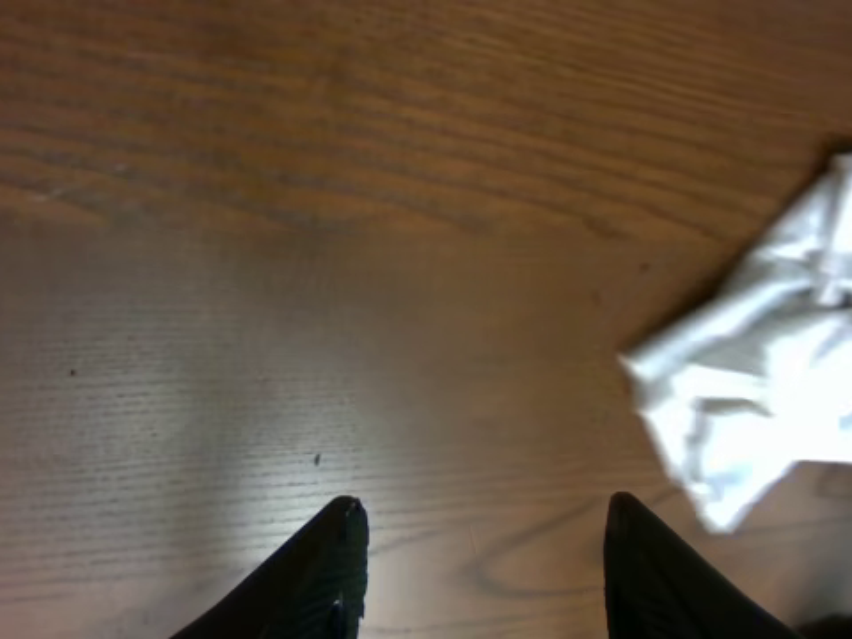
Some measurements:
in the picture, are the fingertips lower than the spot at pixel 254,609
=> No
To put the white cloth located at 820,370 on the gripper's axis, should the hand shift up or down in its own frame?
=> Down
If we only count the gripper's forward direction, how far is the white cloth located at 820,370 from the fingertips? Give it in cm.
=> 26.6 cm
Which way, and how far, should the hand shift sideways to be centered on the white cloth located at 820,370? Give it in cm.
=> Right: 23.7 cm
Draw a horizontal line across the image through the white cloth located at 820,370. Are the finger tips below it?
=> Yes
